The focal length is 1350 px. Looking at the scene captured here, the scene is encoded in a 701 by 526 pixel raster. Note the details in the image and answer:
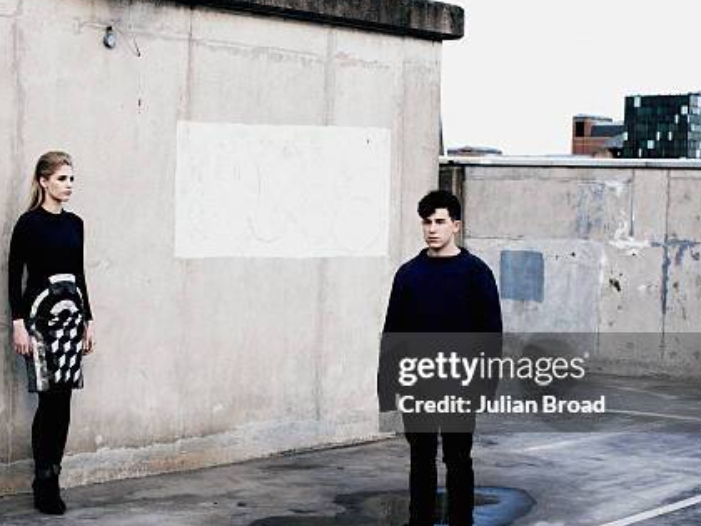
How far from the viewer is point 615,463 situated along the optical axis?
30.9ft

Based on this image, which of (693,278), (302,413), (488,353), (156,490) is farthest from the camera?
(693,278)

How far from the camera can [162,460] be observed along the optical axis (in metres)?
8.81

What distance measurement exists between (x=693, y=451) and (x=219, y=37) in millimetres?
4548

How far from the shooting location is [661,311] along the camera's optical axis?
48.4ft

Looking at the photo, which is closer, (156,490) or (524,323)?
(156,490)

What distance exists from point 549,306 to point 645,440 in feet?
16.3

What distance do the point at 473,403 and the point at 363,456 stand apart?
9.47ft

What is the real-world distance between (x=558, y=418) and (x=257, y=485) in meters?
3.95

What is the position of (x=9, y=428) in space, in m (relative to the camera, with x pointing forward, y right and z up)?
(7.93, -2.02, -0.98)

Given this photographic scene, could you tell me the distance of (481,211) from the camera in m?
15.6

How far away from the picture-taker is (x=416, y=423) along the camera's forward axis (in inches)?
269

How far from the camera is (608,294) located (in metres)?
15.0

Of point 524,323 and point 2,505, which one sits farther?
point 524,323

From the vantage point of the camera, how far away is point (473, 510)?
24.2 ft

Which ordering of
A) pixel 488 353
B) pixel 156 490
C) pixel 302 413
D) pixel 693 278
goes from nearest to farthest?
pixel 488 353 → pixel 156 490 → pixel 302 413 → pixel 693 278

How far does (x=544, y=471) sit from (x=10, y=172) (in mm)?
4013

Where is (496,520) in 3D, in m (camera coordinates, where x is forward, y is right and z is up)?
(7.65, 0.82, -1.45)

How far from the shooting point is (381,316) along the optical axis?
33.8 feet

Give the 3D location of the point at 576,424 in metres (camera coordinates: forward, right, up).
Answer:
(11.25, 1.87, -1.34)

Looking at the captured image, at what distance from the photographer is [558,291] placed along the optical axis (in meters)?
15.3

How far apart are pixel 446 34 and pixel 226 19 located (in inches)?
87.4

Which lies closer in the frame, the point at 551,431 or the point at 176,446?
the point at 176,446
